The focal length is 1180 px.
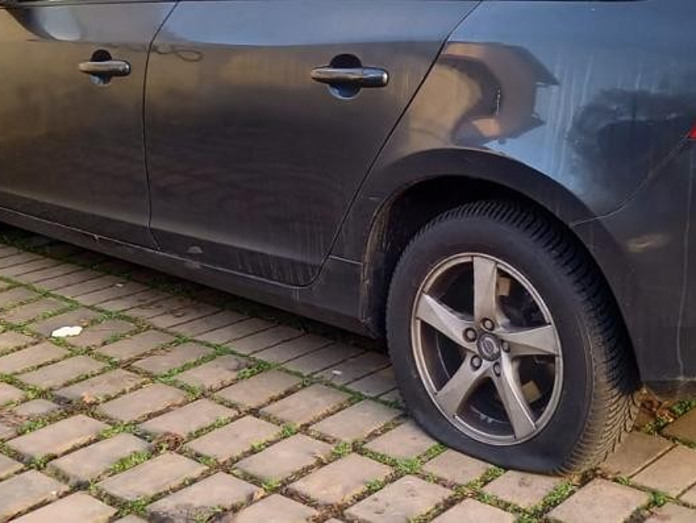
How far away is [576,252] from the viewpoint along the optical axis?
9.01 feet

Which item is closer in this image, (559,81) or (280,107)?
(559,81)

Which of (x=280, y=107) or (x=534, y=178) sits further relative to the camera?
(x=280, y=107)

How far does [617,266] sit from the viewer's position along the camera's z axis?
2596mm

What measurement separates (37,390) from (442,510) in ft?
4.54

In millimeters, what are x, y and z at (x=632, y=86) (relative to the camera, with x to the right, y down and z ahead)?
(597, -368, 2498)

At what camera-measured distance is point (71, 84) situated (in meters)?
4.00

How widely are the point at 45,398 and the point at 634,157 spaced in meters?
1.89

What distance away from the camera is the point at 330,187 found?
3.20m

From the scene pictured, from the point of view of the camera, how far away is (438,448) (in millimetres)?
3122

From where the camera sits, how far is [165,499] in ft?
9.30

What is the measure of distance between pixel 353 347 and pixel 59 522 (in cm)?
142

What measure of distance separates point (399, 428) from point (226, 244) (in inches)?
31.9

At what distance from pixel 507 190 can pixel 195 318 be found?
170 centimetres

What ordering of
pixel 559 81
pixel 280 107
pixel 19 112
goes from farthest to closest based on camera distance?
pixel 19 112
pixel 280 107
pixel 559 81

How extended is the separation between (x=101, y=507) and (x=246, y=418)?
0.62 m

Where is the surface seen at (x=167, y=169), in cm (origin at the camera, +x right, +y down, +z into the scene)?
(-57, -29, 370)

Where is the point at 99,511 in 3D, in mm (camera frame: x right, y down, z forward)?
(-586, 589, 2778)

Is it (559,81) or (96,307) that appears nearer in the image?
(559,81)

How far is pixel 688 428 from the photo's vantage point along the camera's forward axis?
3232mm

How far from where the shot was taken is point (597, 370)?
273 cm

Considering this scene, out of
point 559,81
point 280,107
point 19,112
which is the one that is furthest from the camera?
point 19,112

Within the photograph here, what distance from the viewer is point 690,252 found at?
8.17ft
